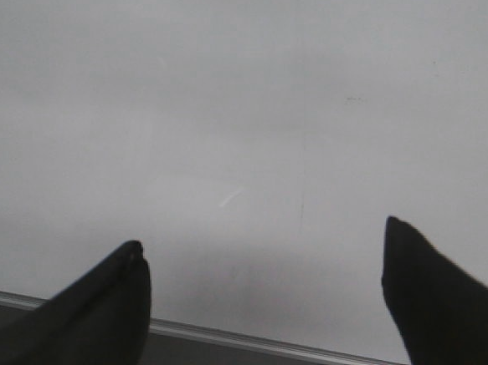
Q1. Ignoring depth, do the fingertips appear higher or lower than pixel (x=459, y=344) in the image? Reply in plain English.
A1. The fingertips are higher in the image.

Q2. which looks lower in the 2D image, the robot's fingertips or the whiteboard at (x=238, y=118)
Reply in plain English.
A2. The robot's fingertips are lower in the 2D image.

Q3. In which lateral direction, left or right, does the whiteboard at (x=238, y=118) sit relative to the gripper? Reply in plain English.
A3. Left, as far as I can tell.

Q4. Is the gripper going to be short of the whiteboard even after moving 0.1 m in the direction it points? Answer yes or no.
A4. yes

